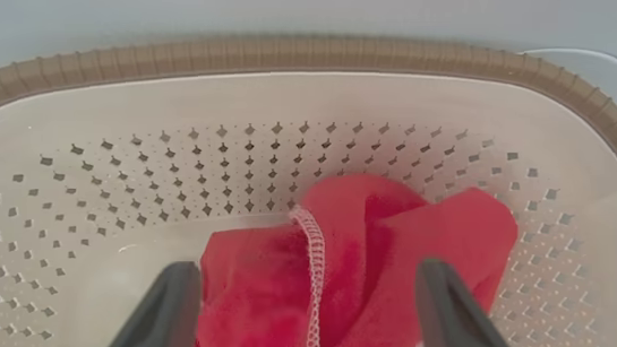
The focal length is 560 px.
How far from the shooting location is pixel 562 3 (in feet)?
0.666

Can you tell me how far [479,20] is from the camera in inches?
8.34

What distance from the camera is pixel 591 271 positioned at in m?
0.207

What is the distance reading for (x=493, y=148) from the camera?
0.230 m

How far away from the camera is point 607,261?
20.0 cm

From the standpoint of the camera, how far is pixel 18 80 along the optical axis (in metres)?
0.188

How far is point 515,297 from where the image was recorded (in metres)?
0.241

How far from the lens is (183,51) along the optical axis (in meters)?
0.202
